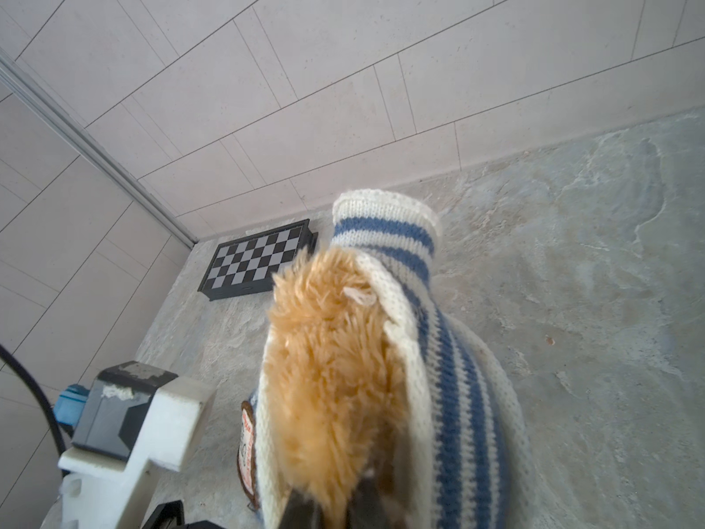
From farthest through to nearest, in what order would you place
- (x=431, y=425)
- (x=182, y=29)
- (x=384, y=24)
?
1. (x=182, y=29)
2. (x=384, y=24)
3. (x=431, y=425)

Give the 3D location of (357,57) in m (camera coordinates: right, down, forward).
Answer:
(0.003, -0.289, 0.470)

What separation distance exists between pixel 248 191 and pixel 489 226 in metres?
0.52

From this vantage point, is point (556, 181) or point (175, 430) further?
point (556, 181)

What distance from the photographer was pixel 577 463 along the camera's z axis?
26.7cm

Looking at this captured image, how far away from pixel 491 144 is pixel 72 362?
0.91 m

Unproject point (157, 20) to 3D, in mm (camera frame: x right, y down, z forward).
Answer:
(-308, -357, 465)

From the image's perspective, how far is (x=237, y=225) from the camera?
786 millimetres

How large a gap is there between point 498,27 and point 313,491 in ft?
1.74

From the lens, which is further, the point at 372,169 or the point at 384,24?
the point at 372,169

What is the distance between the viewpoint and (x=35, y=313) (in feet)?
1.75

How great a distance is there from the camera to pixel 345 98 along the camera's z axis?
1.691 feet

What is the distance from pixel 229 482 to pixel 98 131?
28.63 inches

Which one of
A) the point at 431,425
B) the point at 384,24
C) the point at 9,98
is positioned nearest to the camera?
the point at 431,425

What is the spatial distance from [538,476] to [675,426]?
11.3cm

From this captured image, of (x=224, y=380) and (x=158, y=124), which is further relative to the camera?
(x=158, y=124)

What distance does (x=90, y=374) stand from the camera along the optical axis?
23.48 inches

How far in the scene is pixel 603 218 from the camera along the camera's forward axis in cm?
39.8

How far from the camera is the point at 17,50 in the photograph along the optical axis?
52.3 centimetres

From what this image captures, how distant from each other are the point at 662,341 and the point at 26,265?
96.3cm

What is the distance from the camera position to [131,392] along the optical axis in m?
0.12

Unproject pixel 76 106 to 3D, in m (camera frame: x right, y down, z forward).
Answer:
(-0.577, -0.308, 0.590)

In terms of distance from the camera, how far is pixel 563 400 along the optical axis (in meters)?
0.30
